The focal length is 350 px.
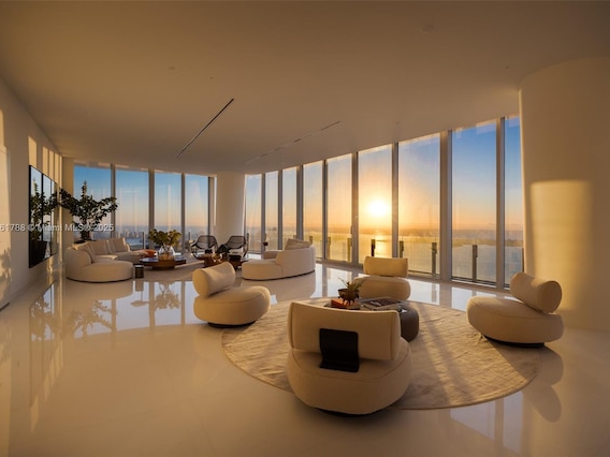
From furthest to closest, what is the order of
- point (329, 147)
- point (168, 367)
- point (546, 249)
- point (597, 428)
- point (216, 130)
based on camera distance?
1. point (329, 147)
2. point (216, 130)
3. point (546, 249)
4. point (168, 367)
5. point (597, 428)

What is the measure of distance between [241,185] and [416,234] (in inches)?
318

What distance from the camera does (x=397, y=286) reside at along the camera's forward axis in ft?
18.3

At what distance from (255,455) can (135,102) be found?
632cm

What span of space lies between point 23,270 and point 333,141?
23.8 ft

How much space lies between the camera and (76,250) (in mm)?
8242

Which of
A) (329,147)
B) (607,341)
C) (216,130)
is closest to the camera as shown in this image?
(607,341)

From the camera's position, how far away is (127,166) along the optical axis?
14.2m

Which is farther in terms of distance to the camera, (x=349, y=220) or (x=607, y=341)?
(x=349, y=220)

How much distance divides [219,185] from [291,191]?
3107 millimetres

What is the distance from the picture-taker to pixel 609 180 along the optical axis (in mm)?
4572

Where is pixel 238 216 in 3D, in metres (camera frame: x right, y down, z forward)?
(-2.72, -0.52, 14.64)

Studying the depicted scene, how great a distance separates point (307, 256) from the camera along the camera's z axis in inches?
365

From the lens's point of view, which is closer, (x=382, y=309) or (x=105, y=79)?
(x=382, y=309)

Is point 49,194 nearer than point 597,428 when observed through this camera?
No

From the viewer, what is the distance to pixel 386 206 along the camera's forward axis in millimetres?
9967

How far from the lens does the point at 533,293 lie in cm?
385

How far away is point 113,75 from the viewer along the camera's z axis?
5328 mm

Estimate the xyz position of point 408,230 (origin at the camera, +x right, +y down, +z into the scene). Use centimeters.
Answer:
(284, 4, 937)

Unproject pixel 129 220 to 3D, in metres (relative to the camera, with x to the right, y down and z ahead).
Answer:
(-7.10, -0.33, 14.47)

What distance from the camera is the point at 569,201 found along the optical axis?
15.6ft

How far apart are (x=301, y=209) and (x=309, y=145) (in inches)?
154

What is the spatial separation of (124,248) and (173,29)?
29.4ft
